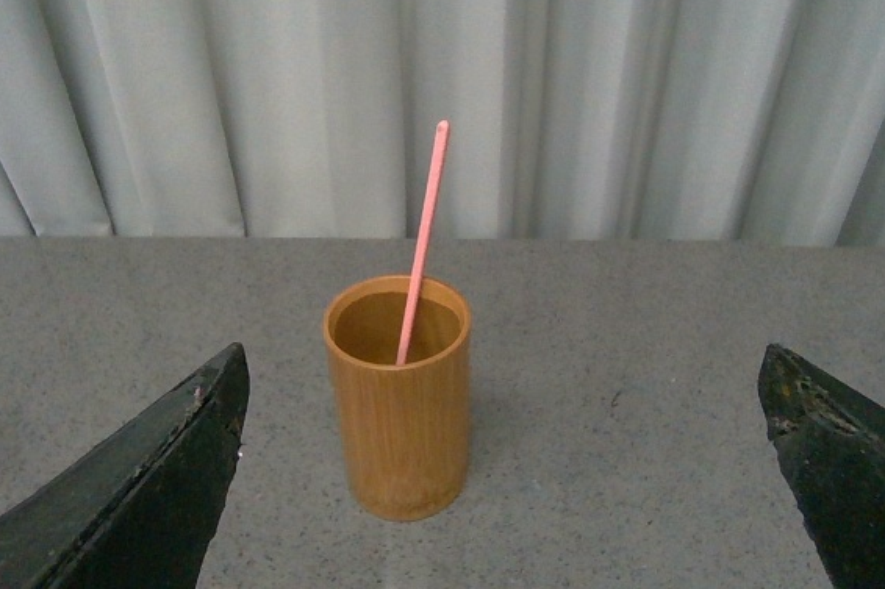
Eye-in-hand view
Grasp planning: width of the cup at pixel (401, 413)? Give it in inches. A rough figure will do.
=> roughly 3 in
